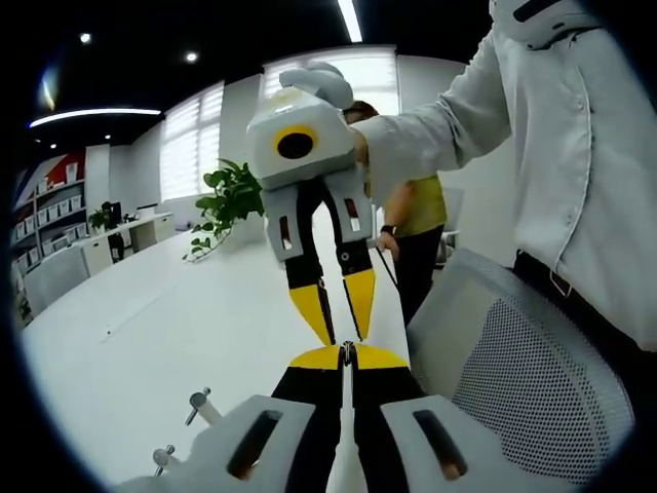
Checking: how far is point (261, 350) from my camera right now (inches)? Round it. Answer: 11 inches
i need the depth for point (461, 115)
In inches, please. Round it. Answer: 10 inches
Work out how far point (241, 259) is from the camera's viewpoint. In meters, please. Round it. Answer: 0.65 meters
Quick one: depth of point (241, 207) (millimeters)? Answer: 726 millimeters
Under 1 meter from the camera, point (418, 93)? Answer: No
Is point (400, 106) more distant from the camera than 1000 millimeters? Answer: Yes
